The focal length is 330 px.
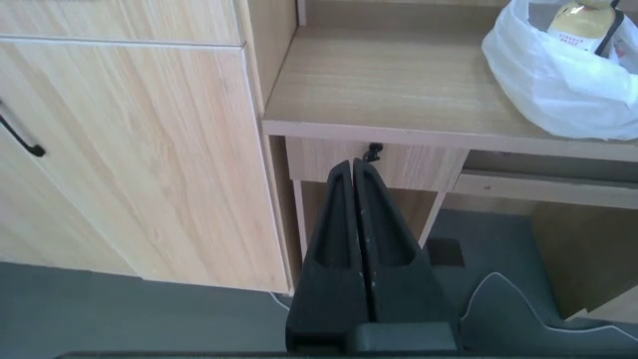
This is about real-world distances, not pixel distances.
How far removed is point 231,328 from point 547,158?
0.828 metres

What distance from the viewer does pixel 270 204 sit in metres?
0.619

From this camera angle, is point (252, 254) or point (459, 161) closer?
point (459, 161)

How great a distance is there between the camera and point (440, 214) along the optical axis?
1.175m

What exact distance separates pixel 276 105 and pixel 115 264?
676 mm

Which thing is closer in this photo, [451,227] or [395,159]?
[395,159]

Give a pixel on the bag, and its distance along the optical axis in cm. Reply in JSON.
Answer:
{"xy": [568, 85], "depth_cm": 40.8}

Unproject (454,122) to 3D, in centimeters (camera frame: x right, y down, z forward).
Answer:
(19.9, -9.0, 48.4)

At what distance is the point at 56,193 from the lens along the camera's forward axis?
2.105 ft

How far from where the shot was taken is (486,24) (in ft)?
2.233

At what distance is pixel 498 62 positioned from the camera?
499 millimetres

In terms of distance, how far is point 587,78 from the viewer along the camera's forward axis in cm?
40.0

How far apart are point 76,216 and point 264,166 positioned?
46.8 centimetres

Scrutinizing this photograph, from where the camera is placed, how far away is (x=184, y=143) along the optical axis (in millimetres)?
517

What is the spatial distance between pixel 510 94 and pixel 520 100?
0.065 feet

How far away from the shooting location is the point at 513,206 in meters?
1.155

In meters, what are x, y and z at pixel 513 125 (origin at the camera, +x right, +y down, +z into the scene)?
(0.288, -0.086, 0.482)

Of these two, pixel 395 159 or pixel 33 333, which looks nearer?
pixel 395 159
